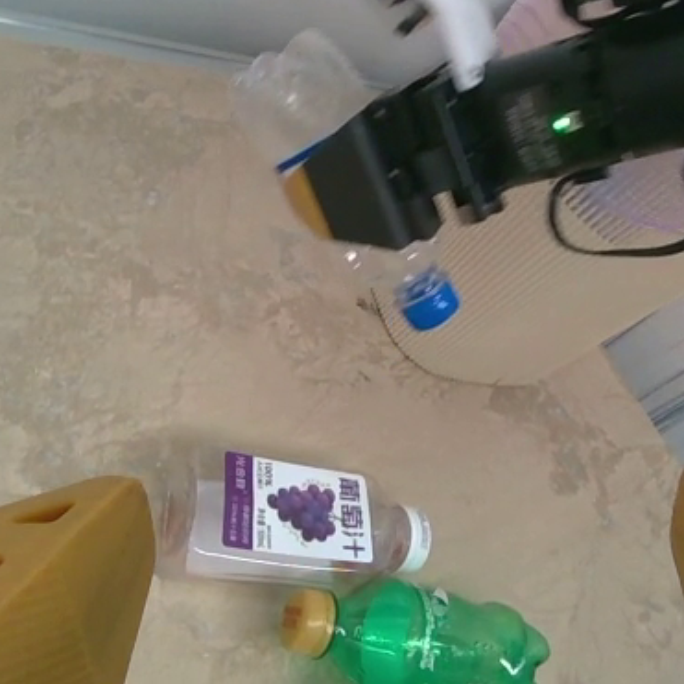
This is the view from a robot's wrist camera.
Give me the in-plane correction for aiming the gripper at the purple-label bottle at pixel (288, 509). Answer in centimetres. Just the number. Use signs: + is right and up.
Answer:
(-6.4, -23.5)
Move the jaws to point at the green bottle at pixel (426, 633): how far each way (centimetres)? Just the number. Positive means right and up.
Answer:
(1.2, -28.0)
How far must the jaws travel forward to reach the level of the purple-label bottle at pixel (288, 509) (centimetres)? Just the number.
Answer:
21.9
